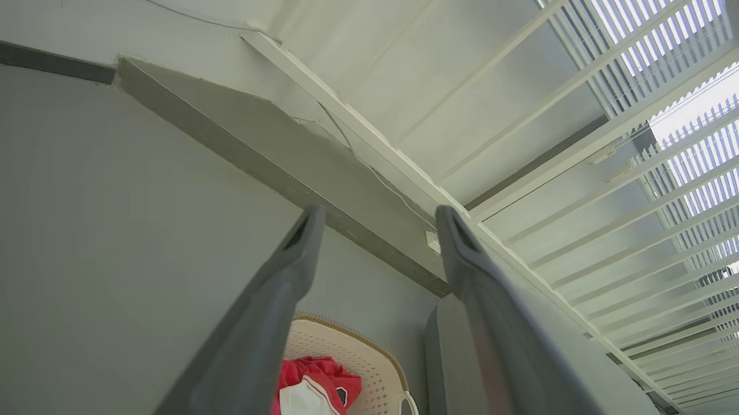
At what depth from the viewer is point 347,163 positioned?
934 millimetres

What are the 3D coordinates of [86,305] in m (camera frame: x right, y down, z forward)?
(-0.377, 0.144, 0.353)

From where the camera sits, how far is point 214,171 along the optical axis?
626 mm

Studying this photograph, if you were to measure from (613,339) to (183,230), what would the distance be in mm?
1933

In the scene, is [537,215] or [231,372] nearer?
[231,372]

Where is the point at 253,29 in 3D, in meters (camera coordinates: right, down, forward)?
(-0.254, -0.376, 0.611)

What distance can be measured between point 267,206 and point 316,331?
1.091 feet

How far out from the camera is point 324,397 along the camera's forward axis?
44.8 centimetres

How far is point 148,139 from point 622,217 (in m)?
1.40

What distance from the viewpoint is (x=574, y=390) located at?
0.05 metres

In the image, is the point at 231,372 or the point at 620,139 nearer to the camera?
the point at 231,372

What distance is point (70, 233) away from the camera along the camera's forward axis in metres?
0.38

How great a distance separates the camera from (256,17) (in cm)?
59.8

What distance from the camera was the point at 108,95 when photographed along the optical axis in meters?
0.54

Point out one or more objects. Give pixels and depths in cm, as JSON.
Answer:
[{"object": "basket", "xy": [357, 357], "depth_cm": 52.5}]

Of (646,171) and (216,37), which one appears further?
(646,171)

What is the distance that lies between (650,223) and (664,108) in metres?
0.49

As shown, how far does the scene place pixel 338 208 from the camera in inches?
29.67
